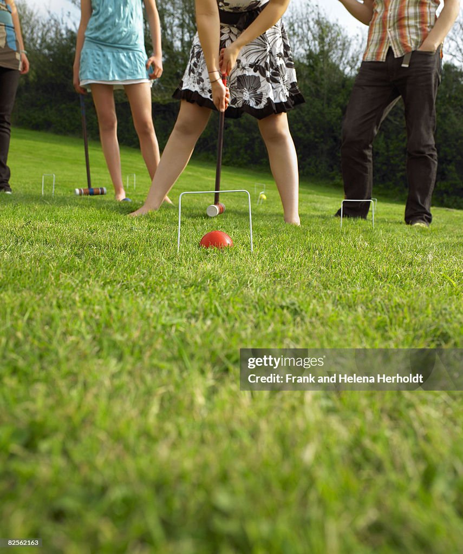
### which is deeper the red croquet ball seen at (215, 239) or pixel (272, 65)
Options: the red croquet ball seen at (215, 239) | pixel (272, 65)
pixel (272, 65)

### So how far away from us is pixel (140, 99) in this picture?
Options: 11 ft | 16 ft
11 ft

### Length of the straight line joining pixel (140, 99) and the red croquet ball seen at (215, 239)?
Options: 2 ft | 19 ft | 9 ft | 4 ft
4 ft

### What's the depth of pixel (252, 363) in this frame?
Options: 3 ft | 5 ft
5 ft

